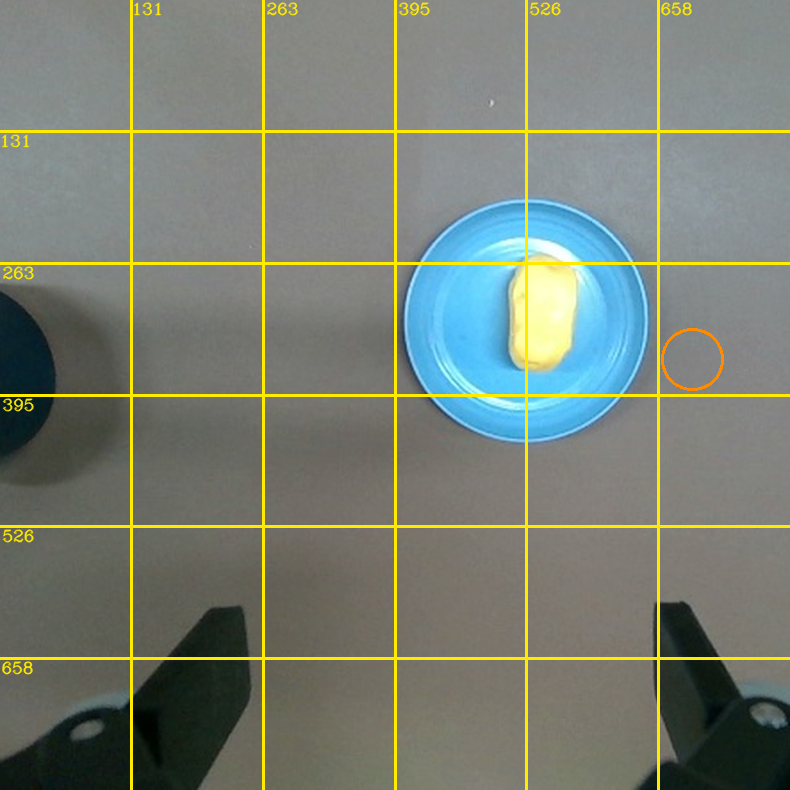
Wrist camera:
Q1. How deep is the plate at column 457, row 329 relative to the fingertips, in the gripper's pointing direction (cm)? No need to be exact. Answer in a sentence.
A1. Depth-wise, along the approach, the plate at column 457, row 329 lies in front of the fingers by 42 centimeters.

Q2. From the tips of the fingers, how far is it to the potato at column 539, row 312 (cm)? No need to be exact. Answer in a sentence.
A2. Measured at the fingertips, my distance to the potato at column 539, row 312 is 39 centimeters.

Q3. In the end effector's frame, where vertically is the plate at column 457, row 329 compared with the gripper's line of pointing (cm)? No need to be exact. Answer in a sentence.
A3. Viewed through the wrist-mounted camera, the plate at column 457, row 329 is displaced vertically from the gripper's boresight by 4 centimeters up.

